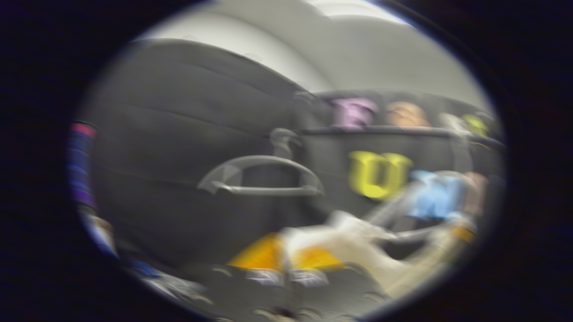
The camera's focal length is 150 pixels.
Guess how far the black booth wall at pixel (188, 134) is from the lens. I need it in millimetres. 675
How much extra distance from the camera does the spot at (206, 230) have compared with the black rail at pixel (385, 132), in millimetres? 499
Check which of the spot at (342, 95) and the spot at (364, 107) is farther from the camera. spot at (342, 95)
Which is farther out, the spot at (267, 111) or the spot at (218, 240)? spot at (267, 111)
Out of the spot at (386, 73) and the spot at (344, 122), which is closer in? spot at (344, 122)
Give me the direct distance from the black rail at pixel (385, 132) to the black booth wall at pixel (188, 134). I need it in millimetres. 892
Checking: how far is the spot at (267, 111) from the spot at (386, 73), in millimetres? 2161
